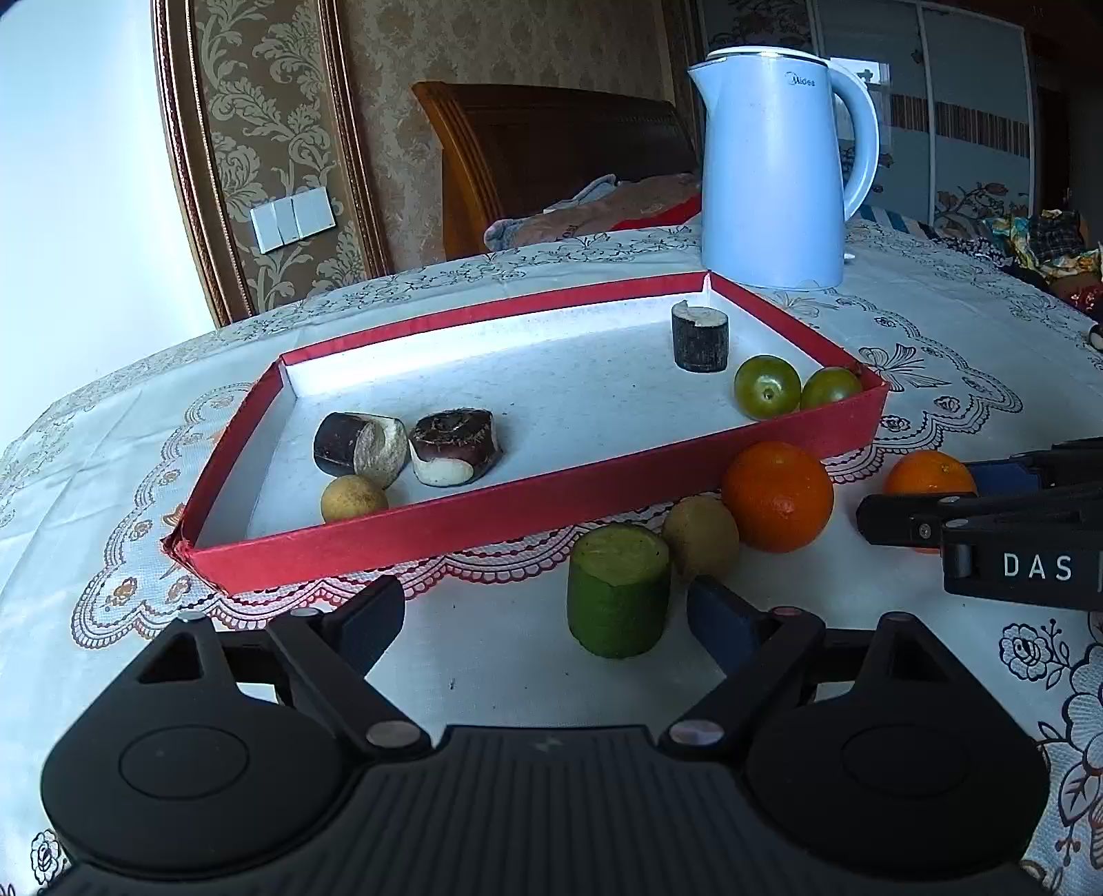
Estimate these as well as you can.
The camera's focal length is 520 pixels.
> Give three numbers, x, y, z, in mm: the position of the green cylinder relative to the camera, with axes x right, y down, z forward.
(21, 38, 143)
